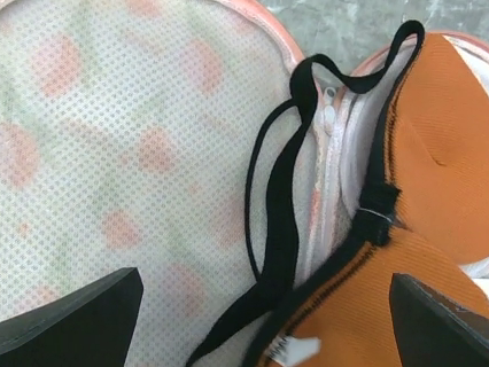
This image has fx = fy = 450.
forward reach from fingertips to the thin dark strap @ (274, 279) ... 2.2 in
